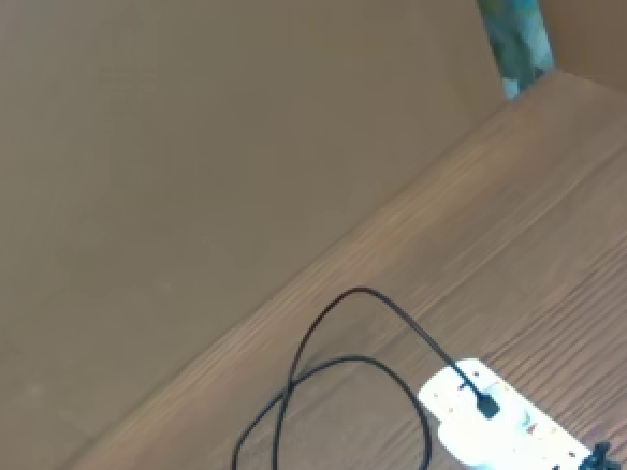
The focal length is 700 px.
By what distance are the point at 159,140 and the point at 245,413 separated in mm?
310

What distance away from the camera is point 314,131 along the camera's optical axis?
2.604 ft

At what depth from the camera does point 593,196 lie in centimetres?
75.8

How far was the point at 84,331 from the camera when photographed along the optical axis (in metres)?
0.76

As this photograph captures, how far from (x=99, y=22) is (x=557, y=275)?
500 mm

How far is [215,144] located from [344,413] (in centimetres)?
30.9

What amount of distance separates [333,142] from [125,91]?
0.25m

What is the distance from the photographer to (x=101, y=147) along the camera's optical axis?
2.227 feet

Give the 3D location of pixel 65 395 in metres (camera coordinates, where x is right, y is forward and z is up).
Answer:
(-0.292, 0.784, -0.189)

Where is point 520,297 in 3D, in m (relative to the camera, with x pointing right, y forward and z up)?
(0.201, 0.712, -0.062)

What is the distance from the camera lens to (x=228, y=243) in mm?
800

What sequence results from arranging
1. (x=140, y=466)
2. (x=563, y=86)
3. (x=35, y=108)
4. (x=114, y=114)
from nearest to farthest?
(x=35, y=108) < (x=114, y=114) < (x=140, y=466) < (x=563, y=86)

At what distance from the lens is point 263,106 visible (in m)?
0.75

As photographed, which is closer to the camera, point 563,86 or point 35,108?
point 35,108

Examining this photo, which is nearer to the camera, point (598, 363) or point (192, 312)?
point (598, 363)

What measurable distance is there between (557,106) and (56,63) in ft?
1.90

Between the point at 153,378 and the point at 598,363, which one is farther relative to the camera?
the point at 153,378

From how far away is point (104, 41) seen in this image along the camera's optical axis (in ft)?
2.08

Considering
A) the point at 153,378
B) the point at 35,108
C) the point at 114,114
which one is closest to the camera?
the point at 35,108

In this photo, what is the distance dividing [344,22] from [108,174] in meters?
0.30

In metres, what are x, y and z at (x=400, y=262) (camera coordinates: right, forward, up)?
(0.096, 0.811, -0.032)

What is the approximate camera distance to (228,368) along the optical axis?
81.7 cm

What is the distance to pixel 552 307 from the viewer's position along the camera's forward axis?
0.69m
